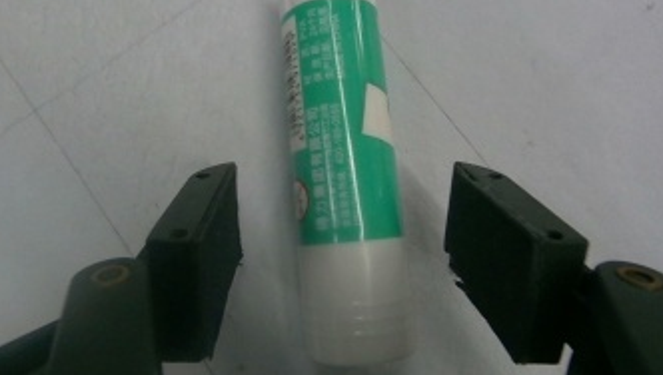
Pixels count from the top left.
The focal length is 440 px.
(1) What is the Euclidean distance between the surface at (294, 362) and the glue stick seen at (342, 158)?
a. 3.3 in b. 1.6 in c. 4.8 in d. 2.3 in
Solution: d
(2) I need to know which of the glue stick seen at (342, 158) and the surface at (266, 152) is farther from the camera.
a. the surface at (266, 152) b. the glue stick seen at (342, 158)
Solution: a
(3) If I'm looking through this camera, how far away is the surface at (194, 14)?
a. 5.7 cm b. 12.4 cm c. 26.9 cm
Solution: b
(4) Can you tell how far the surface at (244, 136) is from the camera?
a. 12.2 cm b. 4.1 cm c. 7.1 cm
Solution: a
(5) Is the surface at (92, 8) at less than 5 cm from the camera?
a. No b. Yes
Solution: a
